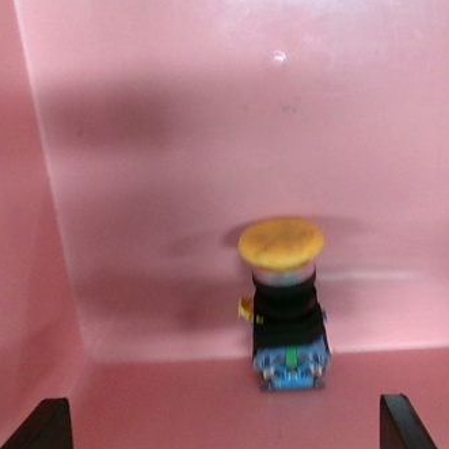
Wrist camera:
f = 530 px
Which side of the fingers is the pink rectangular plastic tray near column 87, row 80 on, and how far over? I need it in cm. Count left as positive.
+6.4
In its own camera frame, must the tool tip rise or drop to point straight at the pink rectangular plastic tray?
up
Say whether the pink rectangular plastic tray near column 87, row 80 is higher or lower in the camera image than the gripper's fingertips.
higher
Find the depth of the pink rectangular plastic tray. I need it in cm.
22.8
